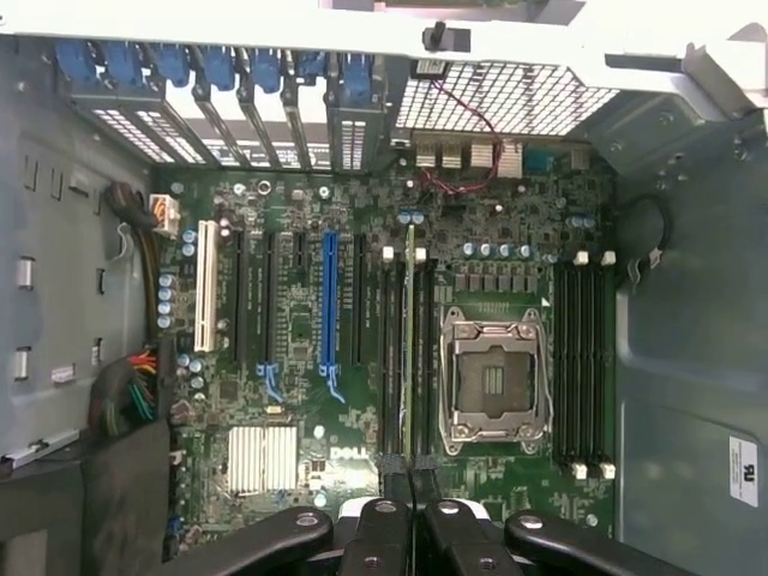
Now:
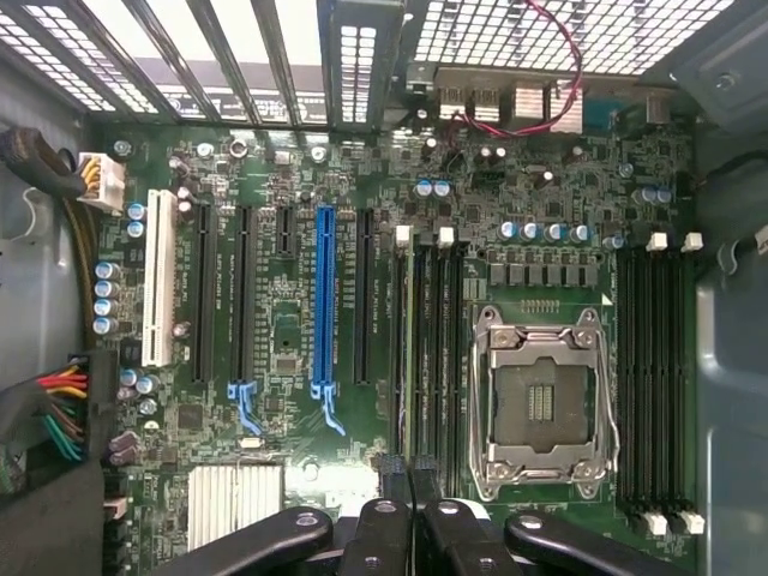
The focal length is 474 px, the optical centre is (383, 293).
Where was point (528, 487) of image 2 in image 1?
[484, 444]
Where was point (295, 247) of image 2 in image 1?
[307, 263]
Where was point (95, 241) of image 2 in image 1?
[158, 259]
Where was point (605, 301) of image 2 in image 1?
[544, 303]
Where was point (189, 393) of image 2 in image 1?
[227, 372]
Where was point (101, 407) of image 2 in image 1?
[166, 381]
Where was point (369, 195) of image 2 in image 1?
[362, 222]
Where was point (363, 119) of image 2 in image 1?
[358, 167]
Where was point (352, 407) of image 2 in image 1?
[350, 382]
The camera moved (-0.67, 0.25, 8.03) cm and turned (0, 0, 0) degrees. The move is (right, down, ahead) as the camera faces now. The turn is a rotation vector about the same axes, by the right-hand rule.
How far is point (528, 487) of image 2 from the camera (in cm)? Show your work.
In image 1: (484, 444)
Lens distortion: small
Corrected for the turn = (484, 444) rotated by (0, 0, 0) degrees = (484, 444)
Parallax in x = 484 - 528 = -44 px
Pixels from centre = 484 - 383 = 101 px
Depth = (focal length · move right - pixels from centre · move ahead) / parallax = (474 · (-0.67) - 101 · 8.03) / (-44) = (-317.58 - 811.03) / (-44) = -1128.61 / (-44) = 25.7 cm
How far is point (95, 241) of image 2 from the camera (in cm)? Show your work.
In image 1: (158, 259)
Lens distortion: small
Corrected for the turn = (158, 259) rotated by (0, 0, 0) degrees = (158, 259)
Parallax in x = 158 - 95 = 63 px
Pixels from centre = 158 - 383 = -225 px
Depth = (focal length · move right - pixels from centre · move ahead) / parallax = (474 · (-0.67) - (-225) · 8.03) / 63 = (-317.58 - (-1806.75)) / 63 = 1489.17 / 63 = 23.6 cm
